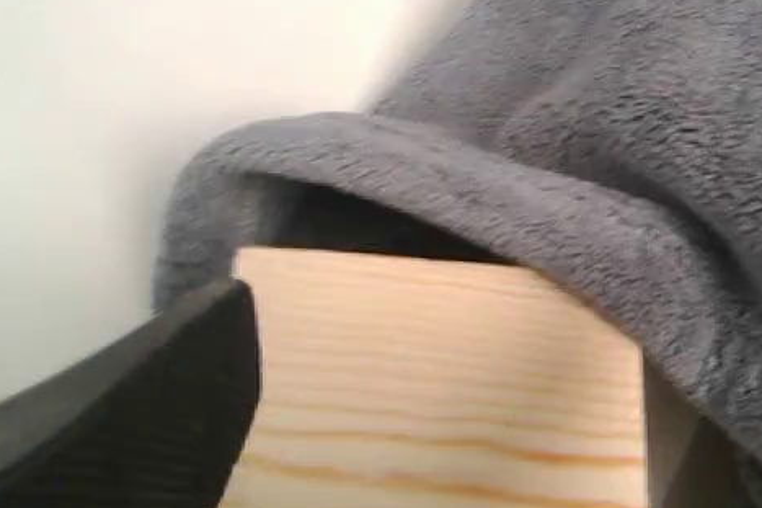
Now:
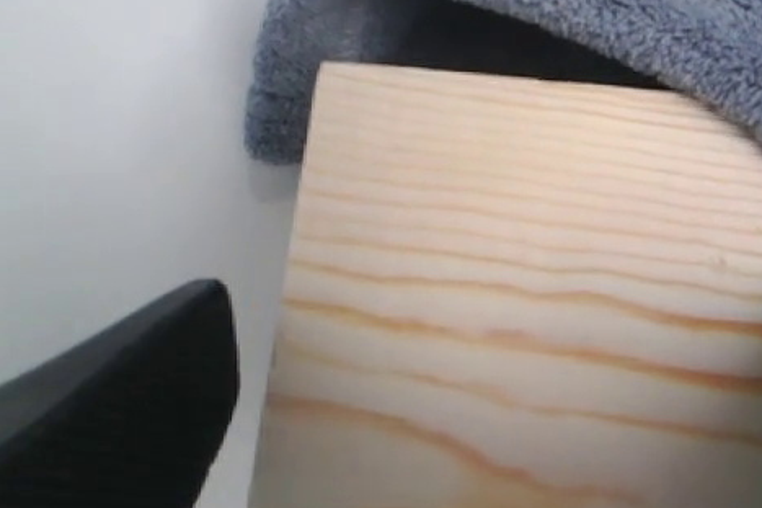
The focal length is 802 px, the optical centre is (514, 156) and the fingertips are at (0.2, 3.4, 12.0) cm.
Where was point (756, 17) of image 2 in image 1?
[589, 207]
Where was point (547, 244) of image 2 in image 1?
[434, 398]
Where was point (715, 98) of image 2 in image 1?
[561, 278]
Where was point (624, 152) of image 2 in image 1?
[496, 315]
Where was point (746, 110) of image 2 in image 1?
[585, 286]
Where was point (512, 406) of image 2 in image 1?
out of view
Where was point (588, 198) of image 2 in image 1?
[470, 353]
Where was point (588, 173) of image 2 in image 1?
[469, 333]
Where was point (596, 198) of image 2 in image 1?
[476, 353]
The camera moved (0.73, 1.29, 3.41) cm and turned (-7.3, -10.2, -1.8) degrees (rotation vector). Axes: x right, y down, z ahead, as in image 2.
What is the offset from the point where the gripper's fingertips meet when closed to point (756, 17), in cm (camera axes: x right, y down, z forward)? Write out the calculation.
In image 1: (589, 207)
Lens distortion: small
With the camera's turn undone = (589, 207) rotated by (7.3, 10.2, 1.8) degrees = (737, 109)
Disparity in y = 109 - 17 = 92 px
Pixels from centre = 109 - 156 = -47 px
Depth = (focal length * move down - pixels from centre * move ahead) / disparity = (802 * 1.29 - (-47) * 3.41) / 92 = (1034.58 - (-160.27)) / 92 = 1194.85 / 92 = 13.0 cm
Right of the camera = (x - centre x) * depth / focal length = (756 - 514) * 13.0 / 802 = 3.9 cm
Down from the camera = (y - centre y) * depth / focal length = (17 - 156) * 13.0 / 802 = -2.3 cm
Offset = (right, down, depth) - fingertips = (3.9, -2.3, 13.0) - (0.2, 3.4, 12.0) = (3.7, -5.7, 1.0) cm
Would the fingertips close on that exact spot? no
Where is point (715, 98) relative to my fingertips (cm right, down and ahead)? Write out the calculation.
In image 1: (561, 278)
Lens distortion: small
With the camera's turn undone = (561, 278) rotated by (7.3, 10.2, 1.8) degrees = (704, 180)
Disparity in y = 180 - 98 = 82 px
Pixels from centre = 180 - 156 = 24 px
Depth = (focal length * move down - pixels from centre * move ahead) / disparity = (802 * 1.29 - 24 * 3.41) / 82 = (1034.58 - 81.84) / 82 = 952.74 / 82 = 11.6 cm
Right of the camera = (x - centre x) * depth / focal length = (715 - 514) * 11.6 / 802 = 2.9 cm
Down from the camera = (y - centre y) * depth / focal length = (98 - 156) * 11.6 / 802 = -0.8 cm
Offset = (right, down, depth) - fingertips = (2.9, -0.8, 11.6) - (0.2, 3.4, 12.0) = (2.7, -4.2, -0.4) cm
Would the fingertips close on that exact spot? no
